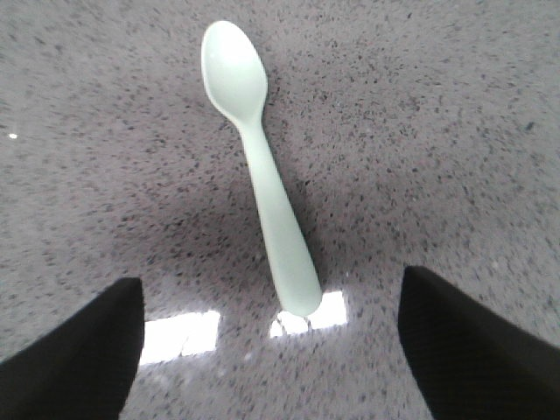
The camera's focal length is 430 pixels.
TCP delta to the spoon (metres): left: 0.02, up: 0.04 and forward: 0.13
